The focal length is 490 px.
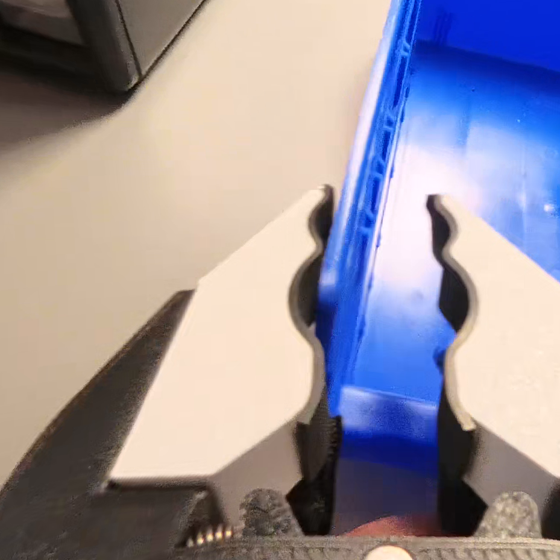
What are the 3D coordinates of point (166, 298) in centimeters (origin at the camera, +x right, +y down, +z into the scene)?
(-4.4, 0.6, 22.6)

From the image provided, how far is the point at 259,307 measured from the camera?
0.10 meters

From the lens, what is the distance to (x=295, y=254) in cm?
10.7

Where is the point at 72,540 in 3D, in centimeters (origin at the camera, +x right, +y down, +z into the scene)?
(-2.2, 3.0, 6.6)

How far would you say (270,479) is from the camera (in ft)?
0.24

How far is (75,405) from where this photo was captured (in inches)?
3.22

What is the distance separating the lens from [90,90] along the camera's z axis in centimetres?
29.1

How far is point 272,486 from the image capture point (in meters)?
0.07

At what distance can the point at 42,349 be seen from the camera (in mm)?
218

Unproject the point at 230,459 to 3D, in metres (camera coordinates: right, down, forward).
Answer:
(-0.005, 0.024, 0.070)

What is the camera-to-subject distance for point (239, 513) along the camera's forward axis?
71 mm

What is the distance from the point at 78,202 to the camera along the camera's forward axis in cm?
25.3
